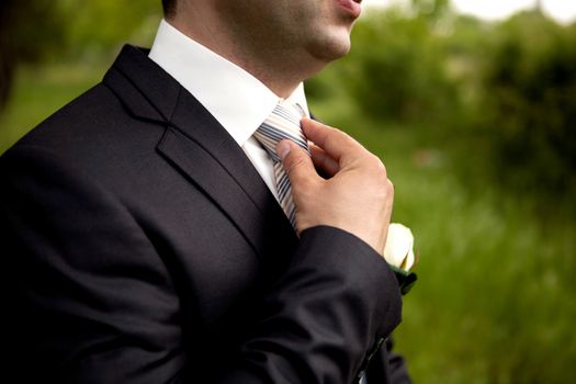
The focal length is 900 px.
The image puts the white rose boutonniere at a depth of 1134 millimetres.
The image puts the striped tie at a depth of 1174 millimetres.
The image puts the spot at pixel [228, 49] at a depth of 1191 millimetres.
The image puts the spot at pixel [291, 42] at a depth of 1173 millimetres.
The image puts the spot at pixel [64, 207] at a depth of 980 millimetres.
The image puts the spot at pixel [144, 181] at a depth of 1049 millimetres.
The estimated distance from the striped tie at [270, 140] to the white rose boutonniere at [401, 255] is 223 millimetres.
